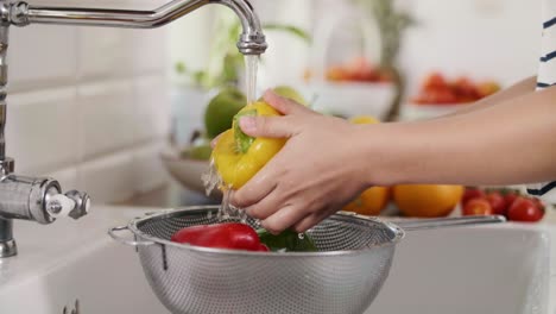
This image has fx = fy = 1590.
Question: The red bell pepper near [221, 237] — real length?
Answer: 9 centimeters

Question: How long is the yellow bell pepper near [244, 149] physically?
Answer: 9 centimeters

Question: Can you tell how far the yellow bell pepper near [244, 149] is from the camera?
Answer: 150 centimeters

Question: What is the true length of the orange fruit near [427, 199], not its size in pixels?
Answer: 9 centimeters

